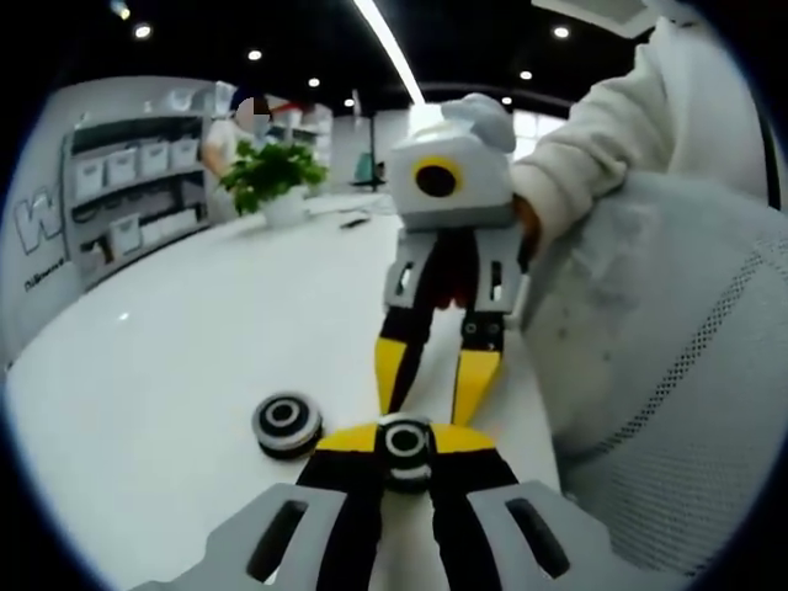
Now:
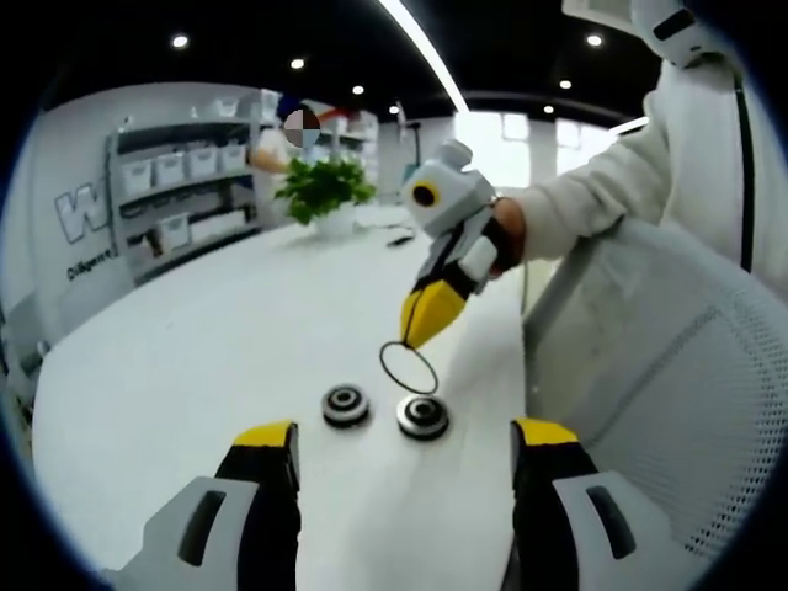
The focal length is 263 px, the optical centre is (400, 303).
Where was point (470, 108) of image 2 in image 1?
[427, 101]
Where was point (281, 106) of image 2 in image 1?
[235, 99]
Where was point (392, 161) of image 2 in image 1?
[345, 153]
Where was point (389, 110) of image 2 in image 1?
[344, 103]
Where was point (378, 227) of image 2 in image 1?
[331, 212]
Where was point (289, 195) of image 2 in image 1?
[235, 181]
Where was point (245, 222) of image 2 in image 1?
[196, 221]
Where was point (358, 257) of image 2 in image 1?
[308, 242]
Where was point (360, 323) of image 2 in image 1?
[307, 309]
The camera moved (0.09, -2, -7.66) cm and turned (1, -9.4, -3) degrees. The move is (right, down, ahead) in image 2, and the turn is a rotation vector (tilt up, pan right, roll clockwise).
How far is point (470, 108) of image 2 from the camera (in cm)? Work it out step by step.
Same point in image 1: (427, 101)
Lens distortion: too large to triangulate
Estimated depth: about 399.8 cm
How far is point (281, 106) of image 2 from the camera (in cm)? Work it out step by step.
Same point in image 1: (235, 99)
Lens distortion: too large to triangulate
Estimated depth: about 245.5 cm
